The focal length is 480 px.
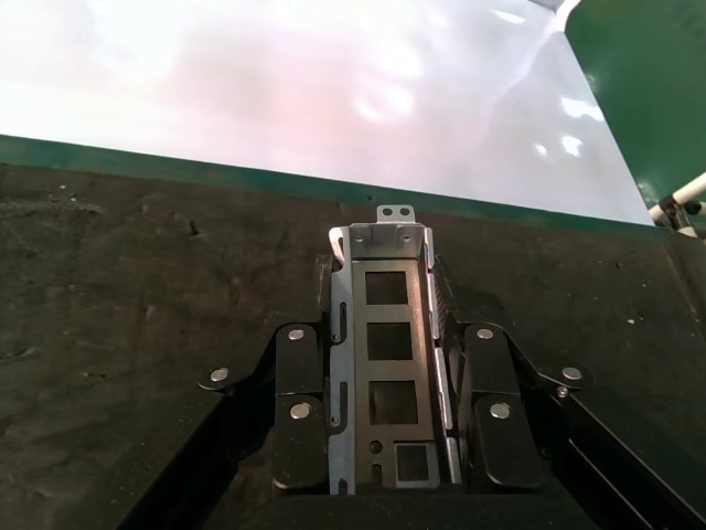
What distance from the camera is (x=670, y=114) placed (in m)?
1.41

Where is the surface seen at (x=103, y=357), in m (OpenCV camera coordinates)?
(-0.073, 0.027, 0.139)

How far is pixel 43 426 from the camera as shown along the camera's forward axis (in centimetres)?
12.6

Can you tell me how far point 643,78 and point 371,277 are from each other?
161.7cm

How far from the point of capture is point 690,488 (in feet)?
0.25

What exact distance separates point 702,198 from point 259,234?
47.53 inches

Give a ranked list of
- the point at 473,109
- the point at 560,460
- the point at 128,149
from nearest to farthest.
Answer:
the point at 560,460, the point at 128,149, the point at 473,109

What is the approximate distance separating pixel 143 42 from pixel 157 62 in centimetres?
1.9

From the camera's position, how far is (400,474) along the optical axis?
0.12 m

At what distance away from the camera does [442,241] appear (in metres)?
0.21

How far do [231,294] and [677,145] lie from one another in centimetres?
160.0

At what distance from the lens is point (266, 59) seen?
0.39 m

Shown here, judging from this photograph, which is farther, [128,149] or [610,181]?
[610,181]

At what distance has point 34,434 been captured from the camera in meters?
0.12

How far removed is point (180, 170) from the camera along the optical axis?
0.19 meters

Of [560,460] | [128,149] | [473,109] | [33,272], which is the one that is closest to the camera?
[560,460]

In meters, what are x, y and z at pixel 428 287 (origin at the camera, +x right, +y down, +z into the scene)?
(0.025, 0.007, 0.157)

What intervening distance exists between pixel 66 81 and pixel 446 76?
0.33 meters

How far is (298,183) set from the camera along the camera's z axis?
0.667ft

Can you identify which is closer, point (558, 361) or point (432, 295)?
point (558, 361)

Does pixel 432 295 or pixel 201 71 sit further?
pixel 201 71

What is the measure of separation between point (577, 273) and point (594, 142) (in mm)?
357

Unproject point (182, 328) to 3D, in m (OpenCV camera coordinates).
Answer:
(-0.054, 0.020, 0.151)
